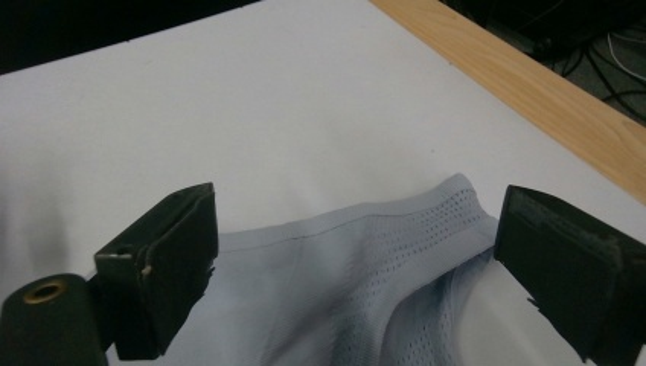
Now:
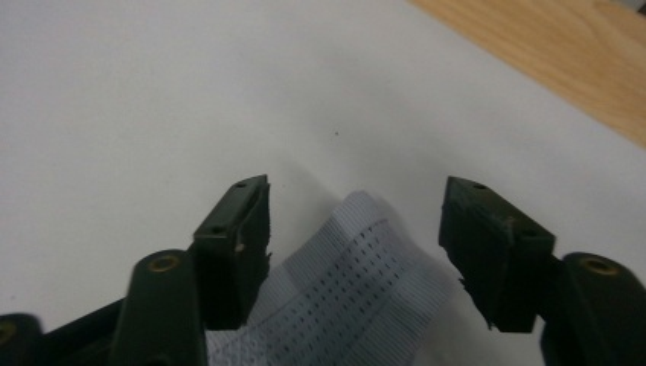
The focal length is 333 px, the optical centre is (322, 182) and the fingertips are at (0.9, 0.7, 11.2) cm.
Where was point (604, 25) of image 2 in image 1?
[628, 136]
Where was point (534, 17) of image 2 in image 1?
[576, 121]
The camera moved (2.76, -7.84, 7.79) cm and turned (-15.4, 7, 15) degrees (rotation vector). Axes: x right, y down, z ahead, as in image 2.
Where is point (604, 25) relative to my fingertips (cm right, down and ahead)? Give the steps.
Same point in image 1: (628, 136)
Lens distortion: small
Without the rotation = (628, 136) rotated by (15.4, -7, -15) degrees = (554, -27)
Disparity in y = -27 - 25 = -52 px
Pixels from centre = -27 - 182 = -209 px
Depth = (focal length * move down - pixels from centre * move ahead) / disparity = (333 * (-7.84) - (-209) * 7.79) / (-52) = (-2610.72 - (-1628.11)) / (-52) = -982.61 / (-52) = 18.9 cm
Right of the camera ~ 16.2 cm
Down from the camera ~ -9.0 cm
Offset = (right, down, depth) - fingertips = (16.2, -9.0, 18.9) - (0.9, 0.7, 11.2) = (15.3, -9.7, 7.7) cm
Between the fingers? no
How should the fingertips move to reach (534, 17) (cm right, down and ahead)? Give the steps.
Same point in image 1: (576, 121)
Lens distortion: small
Without the rotation = (576, 121) rotated by (15.4, -7, -15) degrees = (505, -32)
Disparity in y = -32 - 17 = -49 px
Pixels from centre = -32 - 182 = -214 px
Depth = (focal length * move down - pixels from centre * move ahead) / disparity = (333 * (-7.84) - (-214) * 7.79) / (-49) = (-2610.72 - (-1667.06)) / (-49) = -943.66 / (-49) = 19.3 cm
Right of the camera ~ 12.5 cm
Down from the camera ~ -9.7 cm
Offset = (right, down, depth) - fingertips = (12.5, -9.7, 19.3) - (0.9, 0.7, 11.2) = (11.6, -10.4, 8.1) cm
Between the fingers? no
